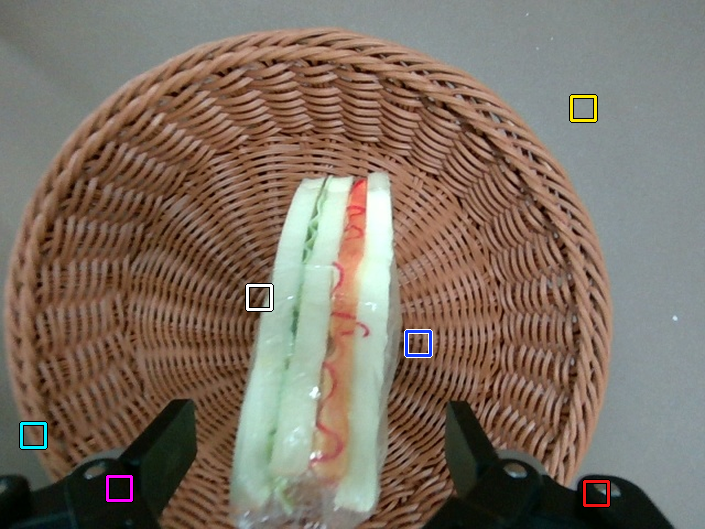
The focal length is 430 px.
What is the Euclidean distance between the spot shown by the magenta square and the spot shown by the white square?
Approximately 14.9 cm
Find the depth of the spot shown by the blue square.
Approximately 23.9 cm
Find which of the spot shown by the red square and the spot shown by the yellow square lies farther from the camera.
The spot shown by the yellow square
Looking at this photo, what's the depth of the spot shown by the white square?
Approximately 24.2 cm
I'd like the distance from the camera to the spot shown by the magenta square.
Approximately 9.8 cm
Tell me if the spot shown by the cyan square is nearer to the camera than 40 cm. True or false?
True
